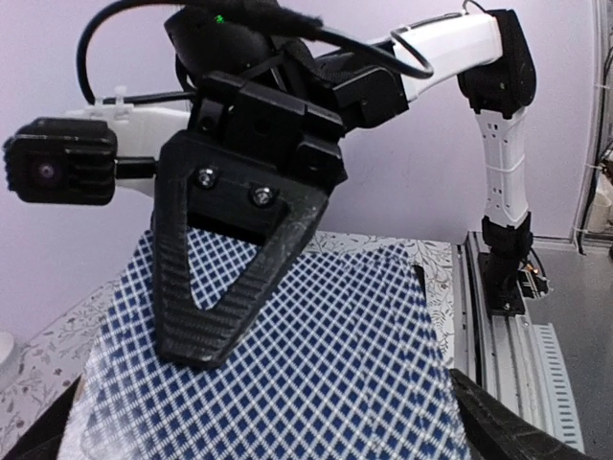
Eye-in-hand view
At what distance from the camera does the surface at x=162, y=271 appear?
Somewhere near 8.3 centimeters.
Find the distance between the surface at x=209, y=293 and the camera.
I'd say 8.7 centimeters.
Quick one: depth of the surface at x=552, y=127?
It's roughly 55.2 centimeters from the lens.
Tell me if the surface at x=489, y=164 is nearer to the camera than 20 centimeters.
No.
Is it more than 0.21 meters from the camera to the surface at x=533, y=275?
Yes.
